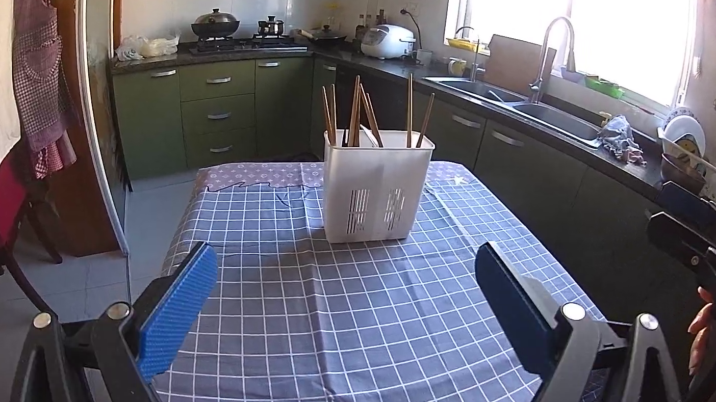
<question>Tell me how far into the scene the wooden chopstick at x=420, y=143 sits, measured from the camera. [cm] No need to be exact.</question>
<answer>44 centimetres or so.</answer>
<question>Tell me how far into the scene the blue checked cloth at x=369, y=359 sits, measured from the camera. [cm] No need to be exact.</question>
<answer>28 centimetres or so.</answer>
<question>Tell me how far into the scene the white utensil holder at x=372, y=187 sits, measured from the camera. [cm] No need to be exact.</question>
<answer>42 centimetres or so.</answer>
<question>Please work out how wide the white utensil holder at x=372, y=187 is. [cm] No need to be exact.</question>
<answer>Looks like 14 centimetres.</answer>
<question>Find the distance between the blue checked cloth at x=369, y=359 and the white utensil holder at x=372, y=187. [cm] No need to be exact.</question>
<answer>My estimate is 22 centimetres.</answer>
